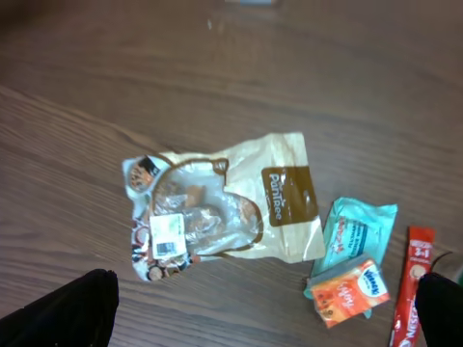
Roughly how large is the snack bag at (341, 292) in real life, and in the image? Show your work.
Physical span ≈ 7.4 cm
Endpoints: (315, 305), (379, 275)
Apparent span = sqrt((379 - 315)^2 + (305 - 275)^2) = 71 px
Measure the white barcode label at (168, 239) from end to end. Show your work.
Physical span ≈ 4.7 cm
Endpoints: (166, 215), (170, 257)
Apparent span = sqrt((170 - 166)^2 + (257 - 215)^2) = 42 px
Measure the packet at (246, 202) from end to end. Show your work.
Physical span ≈ 21.7 cm
Endpoints: (132, 217), (314, 194)
Apparent span = sqrt((314 - 132)^2 + (217 - 194)^2) = 183 px
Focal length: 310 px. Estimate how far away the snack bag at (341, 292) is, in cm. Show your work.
Distance from the camera = focal length * physical span / apparent span = 310 * 7.4 / 71 = 32.3 cm
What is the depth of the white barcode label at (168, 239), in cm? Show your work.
Distance from the camera = focal length * physical span / apparent span = 310 * 4.7 / 42 = 34.7 cm
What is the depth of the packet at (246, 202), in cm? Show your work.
Distance from the camera = focal length * physical span / apparent span = 310 * 21.7 / 183 = 36.8 cm
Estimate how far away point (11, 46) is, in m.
0.43
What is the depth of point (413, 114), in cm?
39.8
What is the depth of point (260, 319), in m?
0.37
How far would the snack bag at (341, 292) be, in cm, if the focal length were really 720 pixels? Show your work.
Distance from the camera = focal length * physical span / apparent span = 720 * 7.4 / 71 = 75.0 cm
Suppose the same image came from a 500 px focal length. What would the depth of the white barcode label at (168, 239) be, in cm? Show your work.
Distance from the camera = focal length * physical span / apparent span = 500 * 4.7 / 42 = 56.0 cm
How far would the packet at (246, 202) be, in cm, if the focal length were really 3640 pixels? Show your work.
Distance from the camera = focal length * physical span / apparent span = 3640 * 21.7 / 183 = 431.6 cm
